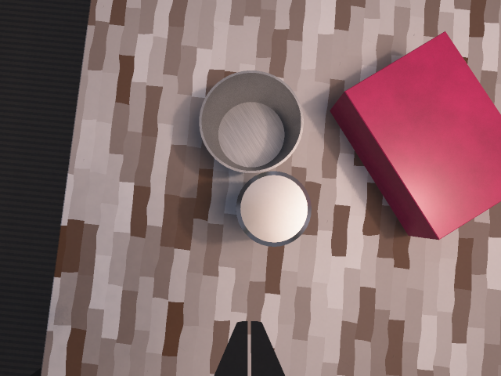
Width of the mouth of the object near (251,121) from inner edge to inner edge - 10 cm
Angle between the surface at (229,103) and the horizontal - 79°
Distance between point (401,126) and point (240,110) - 18 cm
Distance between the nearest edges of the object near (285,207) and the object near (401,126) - 9 cm
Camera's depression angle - 86°
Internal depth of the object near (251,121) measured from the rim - 6 cm
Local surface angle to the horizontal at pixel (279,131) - 0°
